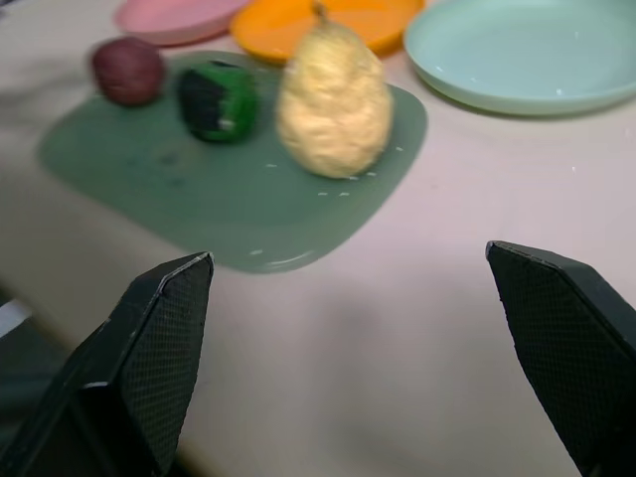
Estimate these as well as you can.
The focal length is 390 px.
Q: So how far away from us is point x=171, y=316 in this picture?
A: 4 cm
B: 2 cm
C: 7 cm
A: C
Q: So how far away from us is point x=197, y=88 in this picture?
A: 27 cm
B: 14 cm
A: A
Q: So how far away from us is point x=591, y=449 in this picture?
A: 17 cm
B: 10 cm
C: 27 cm
D: 6 cm
A: D
